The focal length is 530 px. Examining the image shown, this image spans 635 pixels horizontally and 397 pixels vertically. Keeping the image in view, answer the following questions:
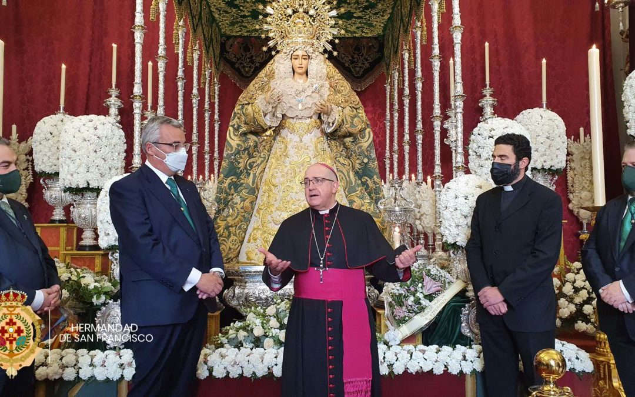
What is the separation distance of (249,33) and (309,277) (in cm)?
577

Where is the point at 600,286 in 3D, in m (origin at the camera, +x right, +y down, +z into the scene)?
(1.50, 0.47, 2.80)

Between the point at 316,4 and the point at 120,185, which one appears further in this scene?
the point at 316,4

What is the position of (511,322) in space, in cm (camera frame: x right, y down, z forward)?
(105, 67, 287)

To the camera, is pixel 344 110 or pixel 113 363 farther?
pixel 344 110

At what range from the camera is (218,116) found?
8.38 metres

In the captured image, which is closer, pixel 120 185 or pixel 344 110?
pixel 120 185

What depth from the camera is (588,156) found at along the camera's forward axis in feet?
21.3

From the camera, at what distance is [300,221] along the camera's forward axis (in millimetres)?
2838

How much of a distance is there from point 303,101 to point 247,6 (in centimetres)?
266

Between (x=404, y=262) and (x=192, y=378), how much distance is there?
1190mm

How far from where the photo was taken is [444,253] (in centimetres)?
538

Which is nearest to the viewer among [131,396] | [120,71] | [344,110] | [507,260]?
[131,396]

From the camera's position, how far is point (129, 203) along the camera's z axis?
7.93 ft

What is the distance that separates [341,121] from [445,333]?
6.78 ft

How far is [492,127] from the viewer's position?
174 inches

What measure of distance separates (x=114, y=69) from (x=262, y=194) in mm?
2535

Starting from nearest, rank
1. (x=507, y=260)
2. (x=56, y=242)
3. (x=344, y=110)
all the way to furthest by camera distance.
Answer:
(x=507, y=260)
(x=344, y=110)
(x=56, y=242)

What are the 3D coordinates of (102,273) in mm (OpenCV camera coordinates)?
(-2207, 767, 5426)

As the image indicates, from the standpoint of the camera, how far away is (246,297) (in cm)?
462

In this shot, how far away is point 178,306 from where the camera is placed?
2422 millimetres

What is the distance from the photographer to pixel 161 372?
94.9 inches

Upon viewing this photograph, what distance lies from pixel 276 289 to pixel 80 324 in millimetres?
1643
